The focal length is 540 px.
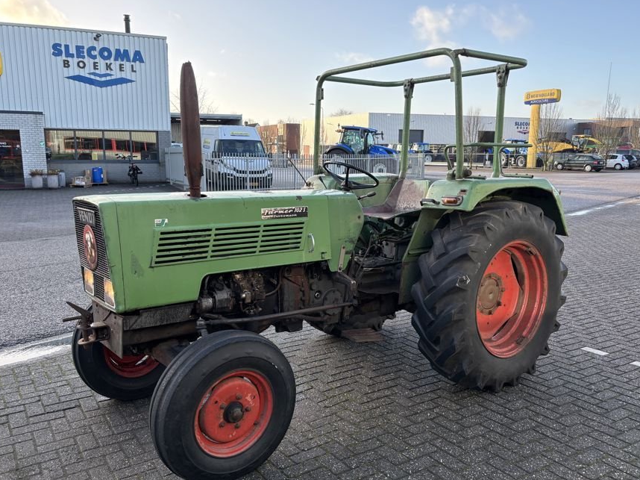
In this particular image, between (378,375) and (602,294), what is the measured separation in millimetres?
3639

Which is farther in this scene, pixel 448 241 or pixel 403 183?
pixel 403 183

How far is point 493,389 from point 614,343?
1.71 meters

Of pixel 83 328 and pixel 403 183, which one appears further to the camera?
pixel 403 183

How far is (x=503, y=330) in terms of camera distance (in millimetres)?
3939

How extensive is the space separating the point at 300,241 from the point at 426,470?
142 cm

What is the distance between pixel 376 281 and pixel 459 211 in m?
0.74

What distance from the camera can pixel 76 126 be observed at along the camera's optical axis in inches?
787

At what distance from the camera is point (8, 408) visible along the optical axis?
133 inches

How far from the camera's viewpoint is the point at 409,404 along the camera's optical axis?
3.49 meters

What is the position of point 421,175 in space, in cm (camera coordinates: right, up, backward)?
(376, 236, -1999)

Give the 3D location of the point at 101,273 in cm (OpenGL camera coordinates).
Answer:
(-112, -17, -275)

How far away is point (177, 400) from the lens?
95.9 inches

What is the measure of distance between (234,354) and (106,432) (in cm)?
114

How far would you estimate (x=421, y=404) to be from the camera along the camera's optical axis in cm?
348

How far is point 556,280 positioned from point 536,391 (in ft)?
2.62

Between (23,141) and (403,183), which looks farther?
(23,141)

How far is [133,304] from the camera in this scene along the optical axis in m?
2.67

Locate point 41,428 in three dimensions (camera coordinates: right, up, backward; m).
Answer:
(-1.65, -1.12, -3.14)

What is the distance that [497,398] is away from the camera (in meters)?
3.58

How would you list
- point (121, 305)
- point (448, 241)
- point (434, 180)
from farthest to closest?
point (434, 180) > point (448, 241) > point (121, 305)

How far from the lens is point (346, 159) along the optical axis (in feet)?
60.6

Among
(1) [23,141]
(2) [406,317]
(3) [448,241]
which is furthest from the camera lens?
(1) [23,141]
